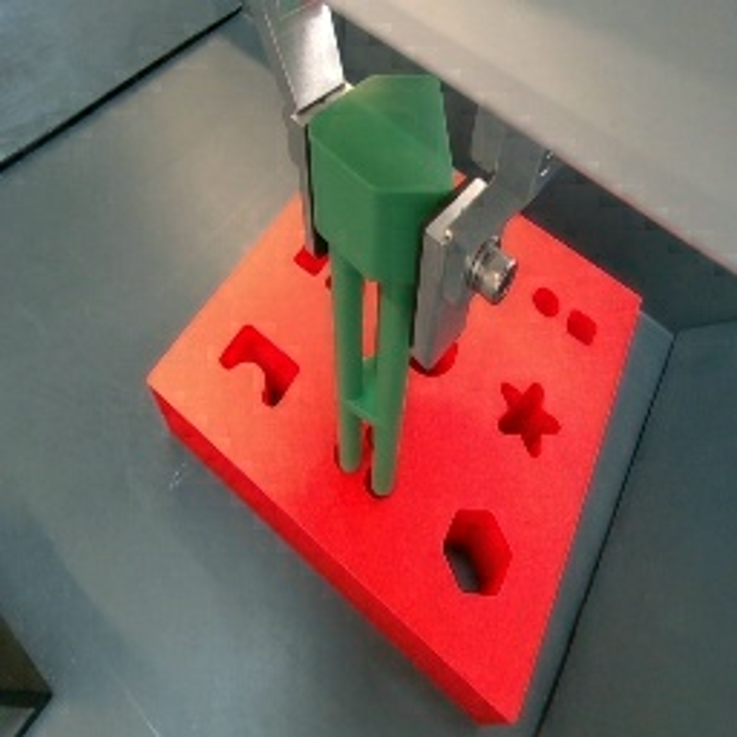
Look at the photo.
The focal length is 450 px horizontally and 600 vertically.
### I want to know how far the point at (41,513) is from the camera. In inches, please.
10.5

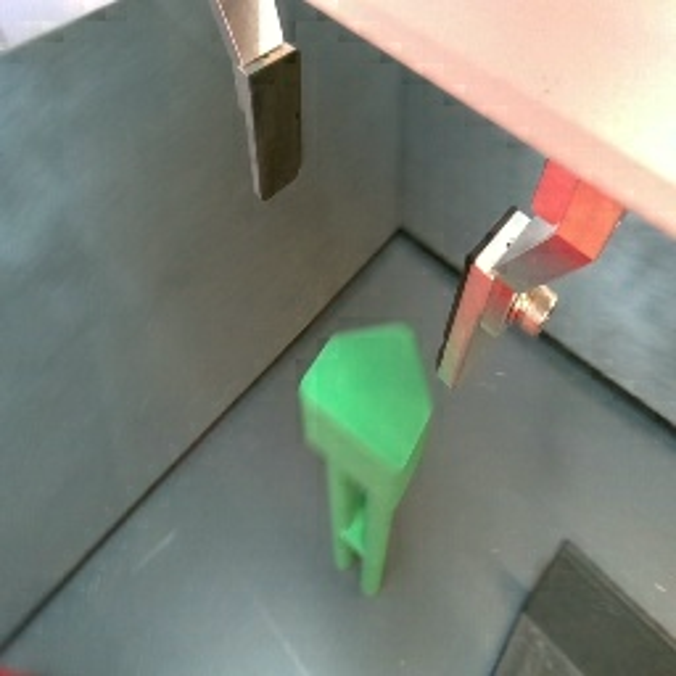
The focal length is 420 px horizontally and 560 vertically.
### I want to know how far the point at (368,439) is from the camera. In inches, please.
5.0

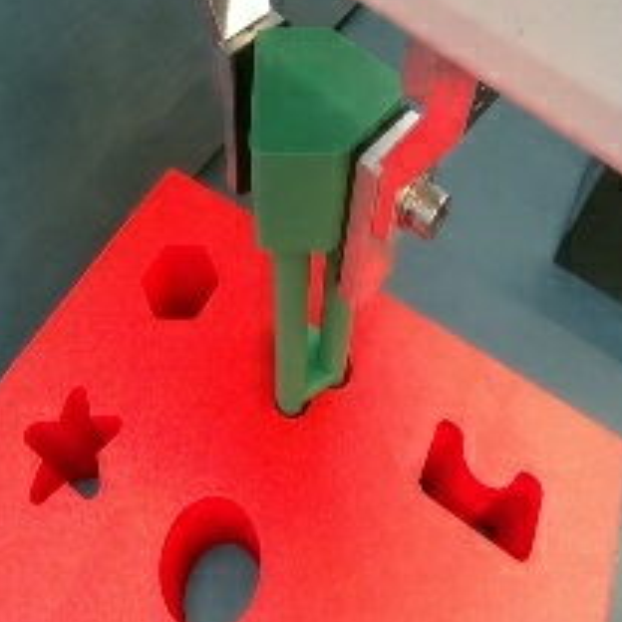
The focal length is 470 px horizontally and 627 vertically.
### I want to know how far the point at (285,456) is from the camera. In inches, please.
7.1

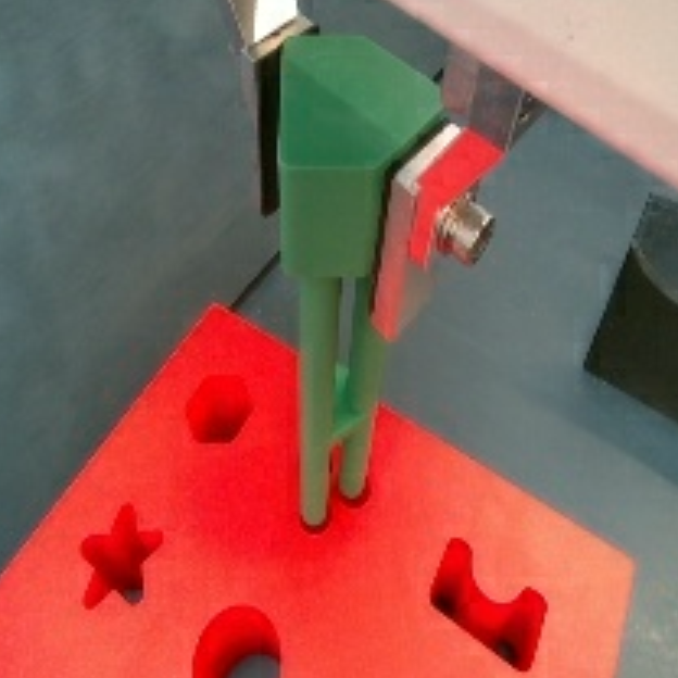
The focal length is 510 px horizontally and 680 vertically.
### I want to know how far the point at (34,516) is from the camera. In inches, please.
10.7

